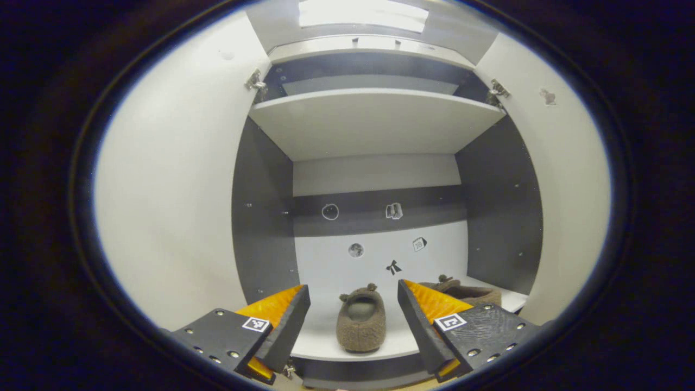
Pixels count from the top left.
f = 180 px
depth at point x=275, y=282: 28.7 centimetres.
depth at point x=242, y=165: 22.3 centimetres.
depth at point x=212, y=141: 13.7 centimetres.
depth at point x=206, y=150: 12.9 centimetres.
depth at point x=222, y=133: 15.3 centimetres.
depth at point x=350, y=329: 17.2 centimetres.
